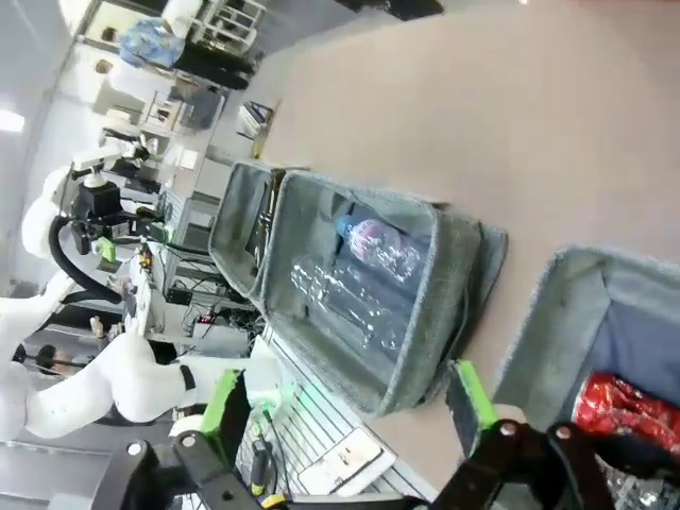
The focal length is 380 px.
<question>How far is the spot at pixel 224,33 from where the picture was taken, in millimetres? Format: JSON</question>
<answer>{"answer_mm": 3898}</answer>
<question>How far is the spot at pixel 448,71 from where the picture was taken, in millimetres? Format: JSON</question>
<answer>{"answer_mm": 466}</answer>
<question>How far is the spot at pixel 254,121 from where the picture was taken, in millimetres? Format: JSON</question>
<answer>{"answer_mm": 2707}</answer>
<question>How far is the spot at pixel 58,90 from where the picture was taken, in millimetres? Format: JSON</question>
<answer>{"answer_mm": 3712}</answer>
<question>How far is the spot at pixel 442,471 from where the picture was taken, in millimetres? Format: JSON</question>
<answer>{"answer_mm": 366}</answer>
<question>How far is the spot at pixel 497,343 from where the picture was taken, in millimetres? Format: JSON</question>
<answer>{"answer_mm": 353}</answer>
